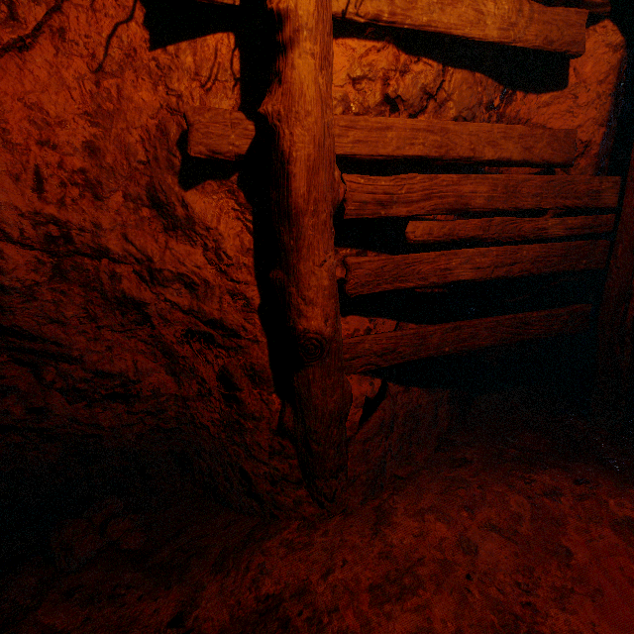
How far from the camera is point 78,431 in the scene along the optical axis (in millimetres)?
2145

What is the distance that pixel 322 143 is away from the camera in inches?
57.5

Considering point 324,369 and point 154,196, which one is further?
point 154,196

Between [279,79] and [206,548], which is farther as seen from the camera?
[206,548]

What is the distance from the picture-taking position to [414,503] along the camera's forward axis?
2.01 m

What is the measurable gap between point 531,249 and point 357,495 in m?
2.18

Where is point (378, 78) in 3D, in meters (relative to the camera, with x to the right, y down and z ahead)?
(0.39, -1.49, 1.98)

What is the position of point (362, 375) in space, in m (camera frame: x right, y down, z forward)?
(0.32, 0.41, 2.22)

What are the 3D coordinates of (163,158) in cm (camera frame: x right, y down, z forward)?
(-86, -89, 178)

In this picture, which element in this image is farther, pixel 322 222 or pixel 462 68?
pixel 462 68

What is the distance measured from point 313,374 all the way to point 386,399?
931mm

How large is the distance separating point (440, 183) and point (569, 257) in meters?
1.35

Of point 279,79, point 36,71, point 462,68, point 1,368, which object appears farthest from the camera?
point 462,68

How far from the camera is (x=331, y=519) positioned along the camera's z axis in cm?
189

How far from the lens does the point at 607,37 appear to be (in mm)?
2283

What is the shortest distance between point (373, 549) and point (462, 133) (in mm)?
2509

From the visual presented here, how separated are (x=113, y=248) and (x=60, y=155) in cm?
53

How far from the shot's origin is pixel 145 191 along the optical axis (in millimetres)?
1854

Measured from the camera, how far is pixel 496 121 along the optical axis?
96.5 inches

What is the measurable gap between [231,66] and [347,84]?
68 cm

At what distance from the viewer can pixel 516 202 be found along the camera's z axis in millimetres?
2275

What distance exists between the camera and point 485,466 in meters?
2.34

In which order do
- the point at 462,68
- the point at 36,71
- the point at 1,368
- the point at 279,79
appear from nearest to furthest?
the point at 279,79
the point at 36,71
the point at 1,368
the point at 462,68
